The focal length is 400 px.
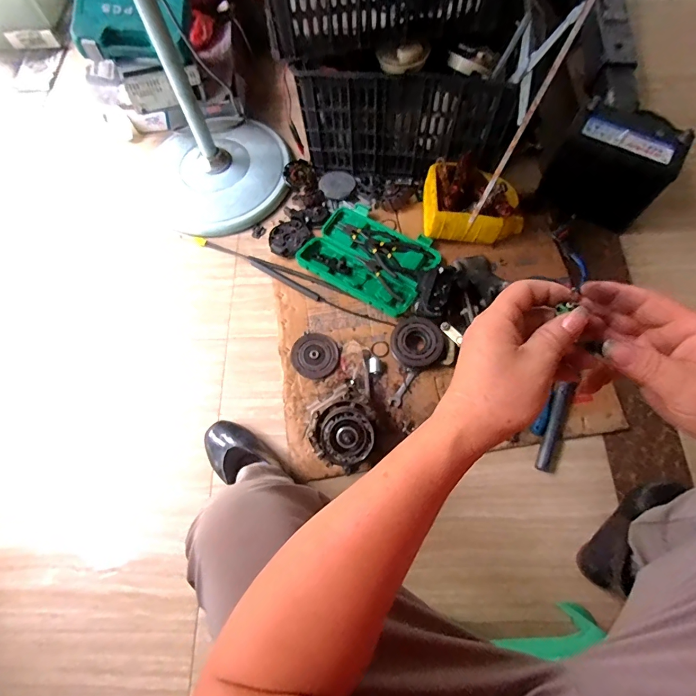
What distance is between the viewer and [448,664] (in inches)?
14.00

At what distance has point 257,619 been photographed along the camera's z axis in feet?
0.809

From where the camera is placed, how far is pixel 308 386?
0.877m

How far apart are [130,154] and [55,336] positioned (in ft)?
1.918

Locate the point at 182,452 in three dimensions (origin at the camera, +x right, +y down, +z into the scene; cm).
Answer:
(-37.3, 23.5, 89.6)

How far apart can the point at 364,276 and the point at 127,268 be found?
64.3 cm

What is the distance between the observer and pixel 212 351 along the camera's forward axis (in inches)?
37.83

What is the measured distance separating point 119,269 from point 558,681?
118.7 cm

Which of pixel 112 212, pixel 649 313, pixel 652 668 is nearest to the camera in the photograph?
pixel 649 313

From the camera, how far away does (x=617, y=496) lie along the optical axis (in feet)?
2.566

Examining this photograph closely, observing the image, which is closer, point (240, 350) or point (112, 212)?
point (240, 350)

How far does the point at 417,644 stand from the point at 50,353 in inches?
43.00

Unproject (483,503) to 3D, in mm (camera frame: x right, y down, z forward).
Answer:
(265, 304, 778)

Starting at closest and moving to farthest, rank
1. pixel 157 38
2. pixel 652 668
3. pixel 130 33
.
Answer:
pixel 652 668 < pixel 157 38 < pixel 130 33

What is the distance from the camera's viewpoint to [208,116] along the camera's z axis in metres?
1.124

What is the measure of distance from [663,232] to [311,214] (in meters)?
0.902

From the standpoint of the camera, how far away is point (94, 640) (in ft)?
2.406

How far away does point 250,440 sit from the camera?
800 mm

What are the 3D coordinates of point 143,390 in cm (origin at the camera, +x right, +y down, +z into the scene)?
(-51.1, 10.5, 99.5)

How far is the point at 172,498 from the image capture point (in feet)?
2.805

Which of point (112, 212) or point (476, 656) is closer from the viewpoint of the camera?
point (476, 656)

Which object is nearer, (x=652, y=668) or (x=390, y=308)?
(x=652, y=668)

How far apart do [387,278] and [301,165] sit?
43.6cm
